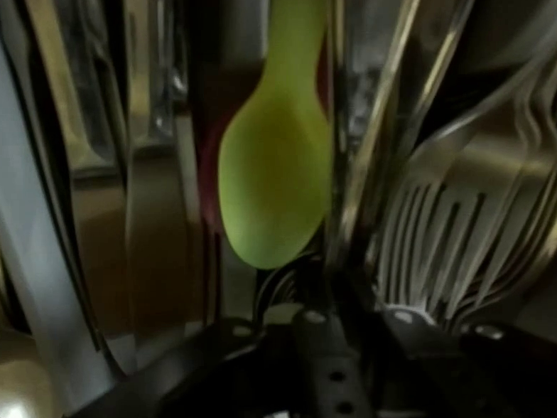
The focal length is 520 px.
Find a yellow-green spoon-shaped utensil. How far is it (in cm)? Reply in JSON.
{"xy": [275, 145], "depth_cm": 13.5}
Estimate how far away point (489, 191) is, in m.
0.157
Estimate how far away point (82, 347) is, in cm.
20.4
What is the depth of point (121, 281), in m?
0.187
